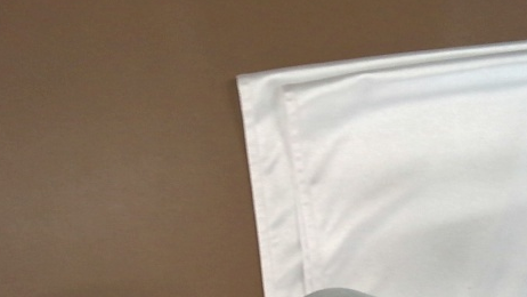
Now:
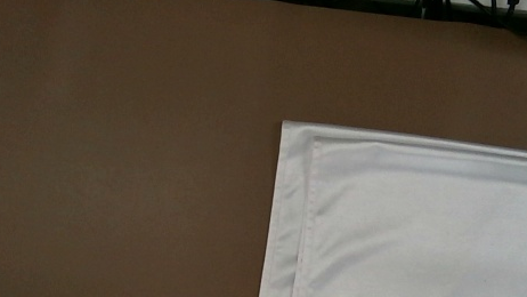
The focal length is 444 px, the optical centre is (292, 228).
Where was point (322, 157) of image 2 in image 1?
[299, 110]
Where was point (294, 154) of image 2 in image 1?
[263, 116]
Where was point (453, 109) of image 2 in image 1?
[447, 7]
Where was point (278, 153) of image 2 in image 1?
[243, 119]
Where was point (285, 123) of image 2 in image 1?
[241, 79]
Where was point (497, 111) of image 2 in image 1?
out of view
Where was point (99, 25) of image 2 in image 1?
out of view
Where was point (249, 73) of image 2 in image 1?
[177, 25]
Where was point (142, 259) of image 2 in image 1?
[109, 296]
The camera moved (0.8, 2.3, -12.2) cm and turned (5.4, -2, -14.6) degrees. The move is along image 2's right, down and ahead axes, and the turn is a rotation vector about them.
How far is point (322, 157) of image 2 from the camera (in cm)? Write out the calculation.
Match in image 1: (299, 110)
Lens distortion: small
Without the rotation = (299, 110) rotated by (-5.4, 2, 14.6) degrees = (338, 161)
Disparity in x = 338 − 322 = 16 px
Pixels from centre = 338 − 292 = 46 px
Depth = (focal length × move right − pixels from centre × move ahead) ÷ disparity = (444 × 0.8 − 46 × (-12.2)) ÷ 16 = (355.2 − (-561.2)) ÷ 16 = 916.4 ÷ 16 = 57.3 cm
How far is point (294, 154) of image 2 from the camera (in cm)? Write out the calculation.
Match in image 1: (263, 116)
Lens distortion: small
Without the rotation = (263, 116) rotated by (-5.4, 2, 14.6) degrees = (302, 158)
Disparity in x = 302 − 294 = 8 px, too small to triangulate
Depth ≈ 56.3 cm
